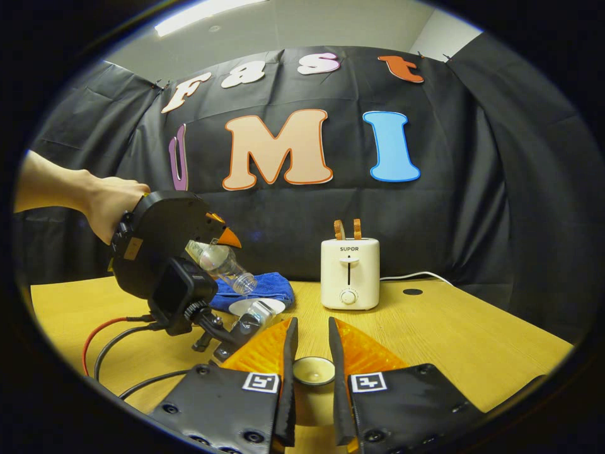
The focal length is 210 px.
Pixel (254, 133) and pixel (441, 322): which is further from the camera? pixel (254, 133)
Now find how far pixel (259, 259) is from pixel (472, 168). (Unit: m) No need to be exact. roughly 0.87 m
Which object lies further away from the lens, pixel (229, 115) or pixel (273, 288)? pixel (229, 115)
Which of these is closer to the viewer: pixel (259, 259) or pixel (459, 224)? pixel (459, 224)
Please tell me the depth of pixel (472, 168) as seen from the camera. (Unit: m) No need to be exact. roughly 0.50 m
